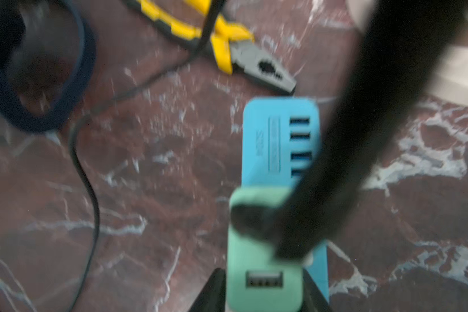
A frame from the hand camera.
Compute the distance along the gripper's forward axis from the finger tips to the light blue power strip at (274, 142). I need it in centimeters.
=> 5.3 cm ahead.
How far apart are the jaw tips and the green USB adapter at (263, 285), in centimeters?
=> The green USB adapter at (263, 285) is 3.4 cm away.
